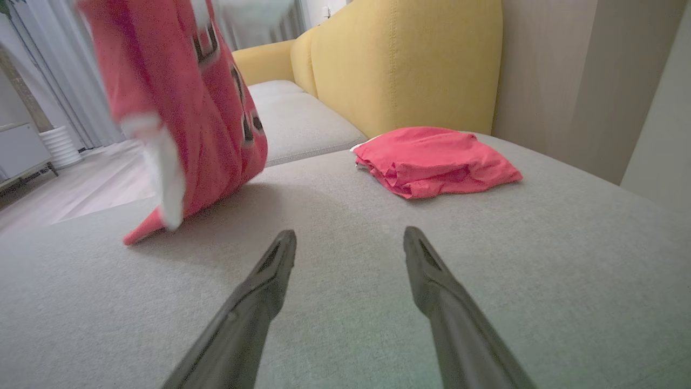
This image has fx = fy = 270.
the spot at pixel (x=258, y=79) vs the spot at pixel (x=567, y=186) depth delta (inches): 90.4
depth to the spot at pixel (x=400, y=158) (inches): 13.3
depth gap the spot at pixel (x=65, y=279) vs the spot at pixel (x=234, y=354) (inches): 8.6
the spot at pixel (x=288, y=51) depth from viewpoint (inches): 99.5
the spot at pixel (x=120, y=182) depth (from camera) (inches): 72.9
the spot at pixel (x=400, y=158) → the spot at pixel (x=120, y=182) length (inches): 89.0
